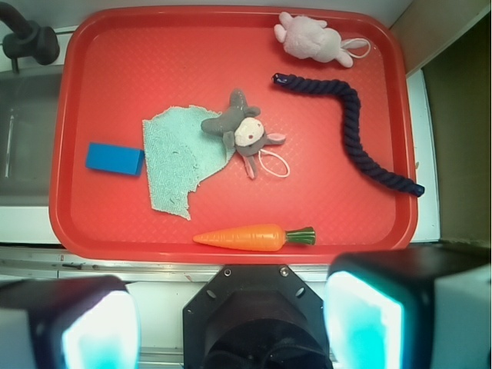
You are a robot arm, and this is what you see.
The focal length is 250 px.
> How far are the blue block seen at (114, 158) and the rag seen at (181, 157) from each other, in centimeters?
7.2
> What would a ruler say the blue block seen at (114, 158) is, lengthwise, in centimeters?
6.4
> Check whether the blue block seen at (114, 158) measures more than 7.1 cm from side to side. True or false?
false
> From the camera, how far is the carrot seen at (254, 237), in centimeters?
25.5
